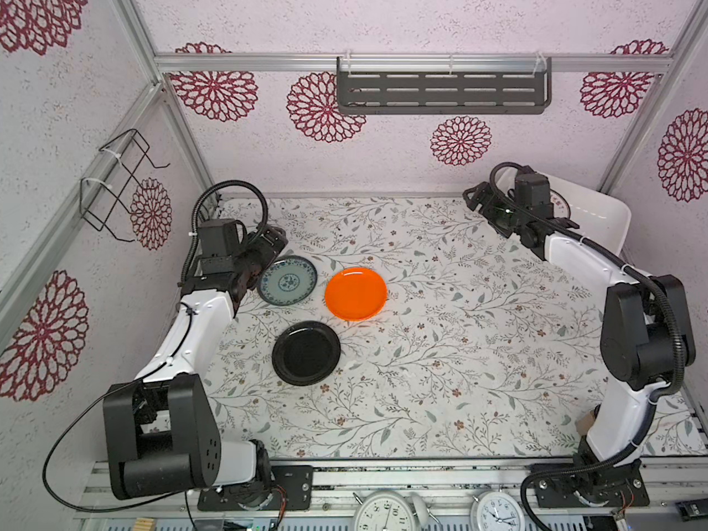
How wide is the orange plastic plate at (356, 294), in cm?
16.0
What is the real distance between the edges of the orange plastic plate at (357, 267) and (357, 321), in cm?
14.1
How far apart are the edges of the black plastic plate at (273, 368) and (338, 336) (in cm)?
15.2
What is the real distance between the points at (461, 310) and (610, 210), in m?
0.546
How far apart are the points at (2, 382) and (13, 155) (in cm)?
33.3
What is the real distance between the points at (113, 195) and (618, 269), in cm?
87.6
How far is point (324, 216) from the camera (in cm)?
119.9
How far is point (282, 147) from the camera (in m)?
1.157
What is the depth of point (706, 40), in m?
0.895
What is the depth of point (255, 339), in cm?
95.1
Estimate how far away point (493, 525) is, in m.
0.691
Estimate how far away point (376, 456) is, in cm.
79.5
